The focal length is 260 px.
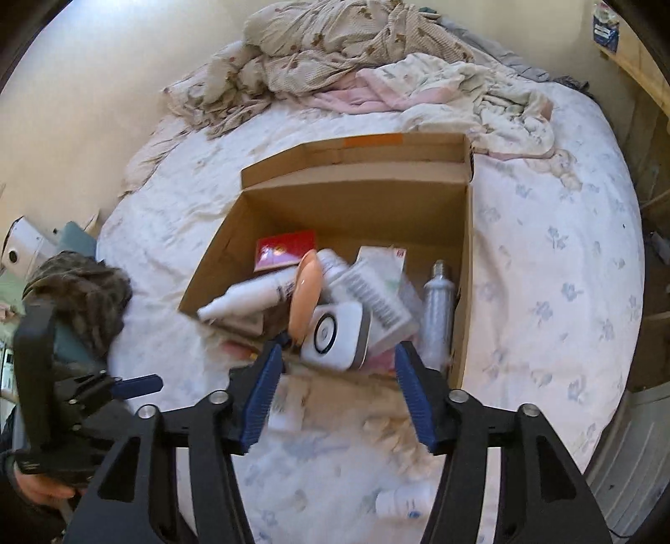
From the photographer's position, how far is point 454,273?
26.7 cm

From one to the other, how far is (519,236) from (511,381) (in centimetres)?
17.1

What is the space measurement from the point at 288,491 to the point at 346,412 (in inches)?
4.34

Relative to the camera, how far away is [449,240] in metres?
0.277

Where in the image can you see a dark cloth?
[84, 293]

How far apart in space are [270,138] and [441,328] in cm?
63.9

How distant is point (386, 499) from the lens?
0.571 ft

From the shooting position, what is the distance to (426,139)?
31.3cm

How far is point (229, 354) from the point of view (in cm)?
30.8

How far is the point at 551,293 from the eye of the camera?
21.0cm

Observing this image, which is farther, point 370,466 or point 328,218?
point 328,218

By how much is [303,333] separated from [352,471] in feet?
0.478

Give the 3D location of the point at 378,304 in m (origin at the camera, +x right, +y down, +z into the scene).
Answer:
(0.036, 0.016, 0.219)

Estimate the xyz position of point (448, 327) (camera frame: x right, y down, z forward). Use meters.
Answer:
(0.105, 0.038, 0.224)

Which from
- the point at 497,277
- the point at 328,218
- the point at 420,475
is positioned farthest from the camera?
the point at 328,218

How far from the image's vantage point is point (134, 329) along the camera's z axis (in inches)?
16.42

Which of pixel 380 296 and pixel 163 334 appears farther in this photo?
pixel 163 334

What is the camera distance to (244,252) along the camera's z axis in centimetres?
33.8
